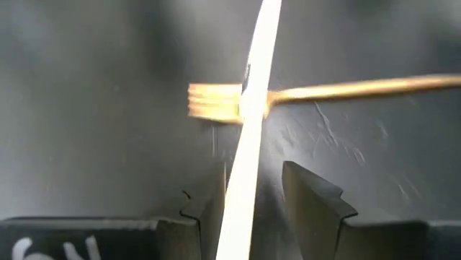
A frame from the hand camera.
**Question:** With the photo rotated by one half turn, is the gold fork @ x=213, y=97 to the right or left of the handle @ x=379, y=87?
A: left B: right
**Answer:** B

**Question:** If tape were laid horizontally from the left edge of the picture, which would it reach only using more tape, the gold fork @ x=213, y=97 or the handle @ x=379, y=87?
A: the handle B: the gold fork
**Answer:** A

